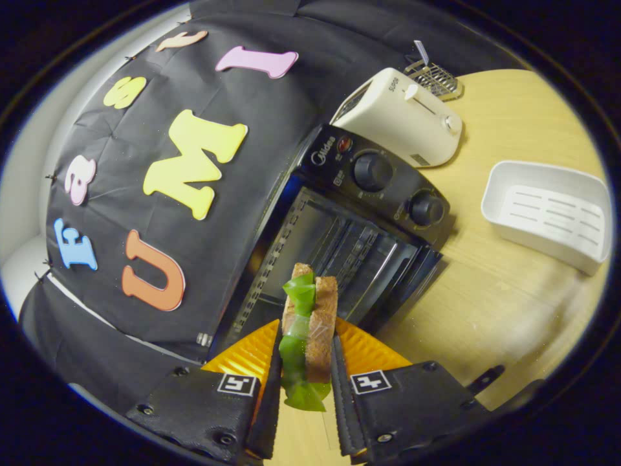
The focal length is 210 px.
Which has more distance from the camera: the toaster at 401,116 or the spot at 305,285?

The toaster at 401,116 sits farther back.

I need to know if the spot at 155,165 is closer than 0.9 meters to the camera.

yes

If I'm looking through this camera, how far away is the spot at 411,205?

0.181 meters.

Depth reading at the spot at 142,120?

Around 0.462 meters.

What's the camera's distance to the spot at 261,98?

The camera is 0.504 meters from the spot at 261,98.

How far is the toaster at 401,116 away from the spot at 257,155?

Approximately 0.452 meters.

